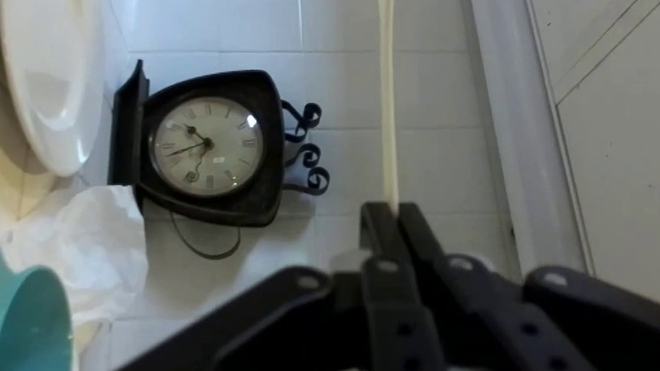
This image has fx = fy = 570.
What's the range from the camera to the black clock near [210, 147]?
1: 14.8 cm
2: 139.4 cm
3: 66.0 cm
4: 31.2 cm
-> 3: 66.0 cm
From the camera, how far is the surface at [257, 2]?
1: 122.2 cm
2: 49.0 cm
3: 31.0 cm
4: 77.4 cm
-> 4: 77.4 cm
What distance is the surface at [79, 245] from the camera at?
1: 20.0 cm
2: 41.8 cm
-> 2: 41.8 cm
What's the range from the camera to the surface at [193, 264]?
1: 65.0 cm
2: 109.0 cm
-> 1: 65.0 cm
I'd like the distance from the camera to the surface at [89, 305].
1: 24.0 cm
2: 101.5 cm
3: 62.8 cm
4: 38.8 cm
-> 4: 38.8 cm
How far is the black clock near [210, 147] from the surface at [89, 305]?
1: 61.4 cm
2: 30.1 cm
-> 2: 30.1 cm
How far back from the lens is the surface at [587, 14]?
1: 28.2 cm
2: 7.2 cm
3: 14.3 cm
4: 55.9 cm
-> 4: 55.9 cm
